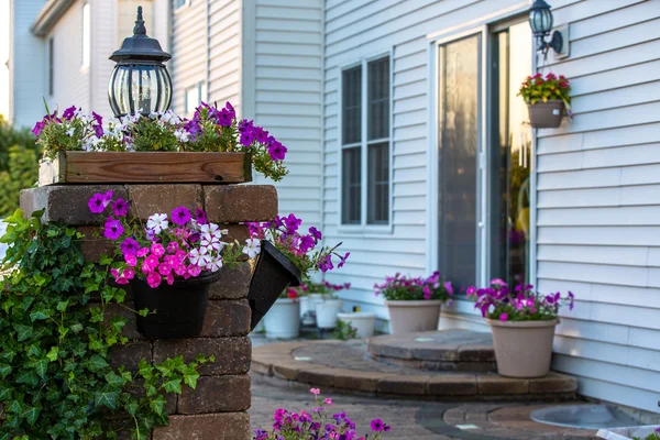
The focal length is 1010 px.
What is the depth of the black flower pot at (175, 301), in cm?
333.0
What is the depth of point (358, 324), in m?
10.141
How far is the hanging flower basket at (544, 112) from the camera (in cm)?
712.5
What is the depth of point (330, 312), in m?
10.852
